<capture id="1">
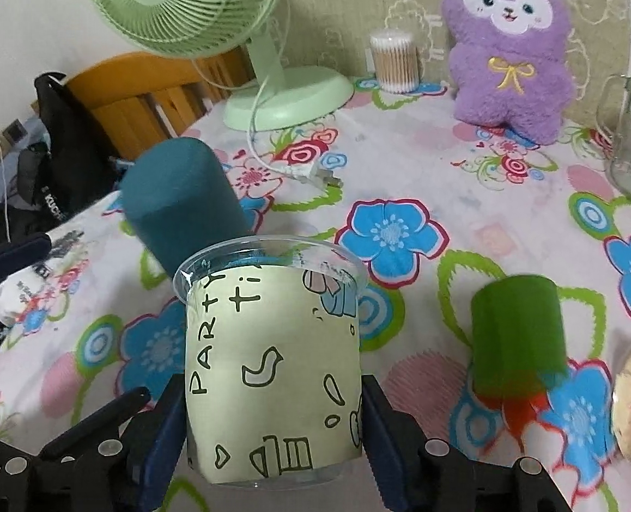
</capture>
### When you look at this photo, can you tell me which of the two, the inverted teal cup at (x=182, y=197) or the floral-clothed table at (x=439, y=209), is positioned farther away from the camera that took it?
the floral-clothed table

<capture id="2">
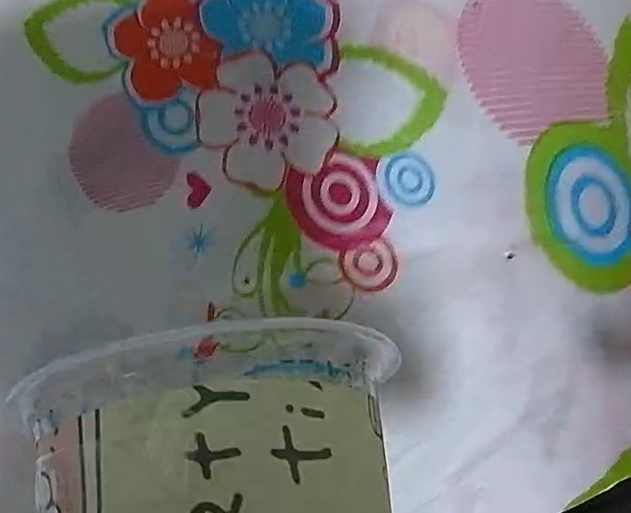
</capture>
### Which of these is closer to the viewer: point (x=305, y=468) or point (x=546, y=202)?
point (x=305, y=468)

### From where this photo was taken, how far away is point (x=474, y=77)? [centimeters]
16.4 cm

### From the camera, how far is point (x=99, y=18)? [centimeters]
15.9 cm

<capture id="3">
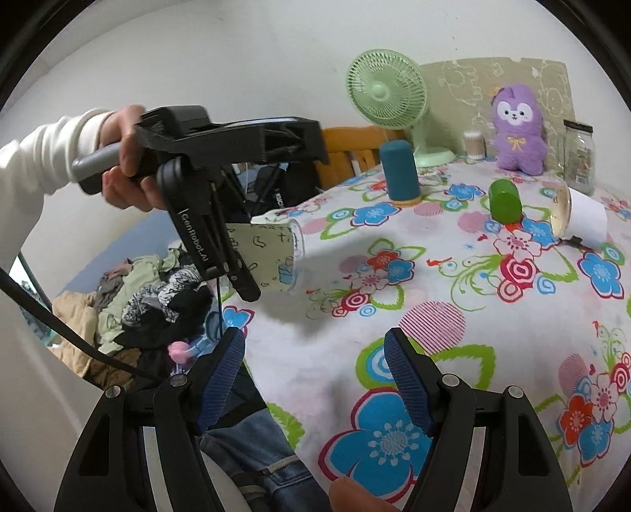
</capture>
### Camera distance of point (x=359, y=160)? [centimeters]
88.8 cm

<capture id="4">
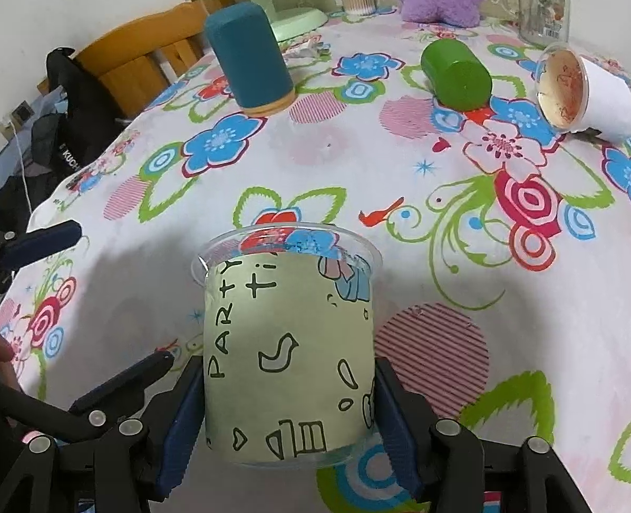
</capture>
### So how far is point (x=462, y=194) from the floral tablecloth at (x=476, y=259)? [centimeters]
4.7 cm

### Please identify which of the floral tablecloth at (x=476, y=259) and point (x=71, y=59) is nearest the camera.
the floral tablecloth at (x=476, y=259)

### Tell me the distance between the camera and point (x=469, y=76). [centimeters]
20.3 cm

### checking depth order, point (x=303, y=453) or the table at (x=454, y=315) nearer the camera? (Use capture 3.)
point (x=303, y=453)

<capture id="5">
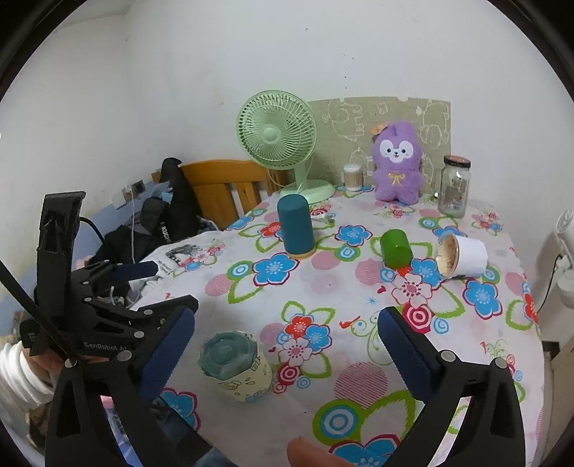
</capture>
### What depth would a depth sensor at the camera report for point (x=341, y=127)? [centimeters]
59.0 cm

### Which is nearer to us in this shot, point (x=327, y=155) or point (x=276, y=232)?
point (x=276, y=232)

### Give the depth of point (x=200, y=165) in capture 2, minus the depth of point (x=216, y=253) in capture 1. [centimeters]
4.6 cm

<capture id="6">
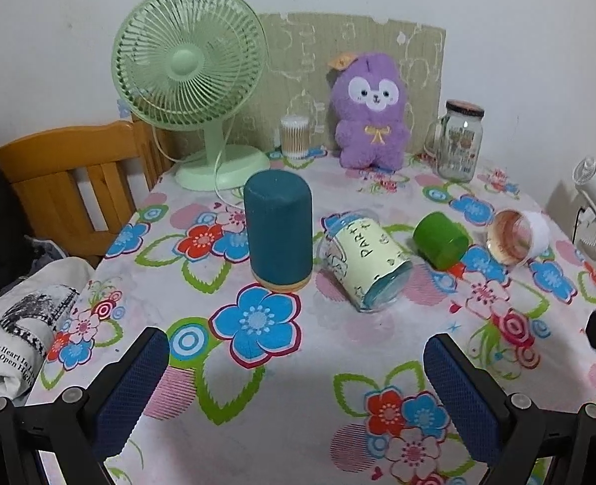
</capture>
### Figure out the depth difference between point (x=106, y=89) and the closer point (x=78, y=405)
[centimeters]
44.0 cm

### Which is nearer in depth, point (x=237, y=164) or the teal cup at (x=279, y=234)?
the teal cup at (x=279, y=234)

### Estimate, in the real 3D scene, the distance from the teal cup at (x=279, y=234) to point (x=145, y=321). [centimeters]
15.9 cm

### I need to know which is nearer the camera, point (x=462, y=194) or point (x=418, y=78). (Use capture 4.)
point (x=462, y=194)

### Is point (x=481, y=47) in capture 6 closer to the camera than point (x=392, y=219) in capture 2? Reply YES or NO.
NO

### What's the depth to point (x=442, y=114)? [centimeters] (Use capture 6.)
56.5 cm

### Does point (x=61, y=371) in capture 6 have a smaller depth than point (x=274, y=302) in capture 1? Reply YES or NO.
NO

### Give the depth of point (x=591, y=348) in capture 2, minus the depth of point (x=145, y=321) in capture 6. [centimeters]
-10.4 cm

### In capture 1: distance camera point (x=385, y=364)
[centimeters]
17.4 cm

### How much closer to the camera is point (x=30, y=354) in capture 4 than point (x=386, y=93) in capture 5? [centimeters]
26.6 cm

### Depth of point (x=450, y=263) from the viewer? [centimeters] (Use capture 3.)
23.7 cm

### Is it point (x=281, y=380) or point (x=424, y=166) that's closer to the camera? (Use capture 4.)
point (x=281, y=380)

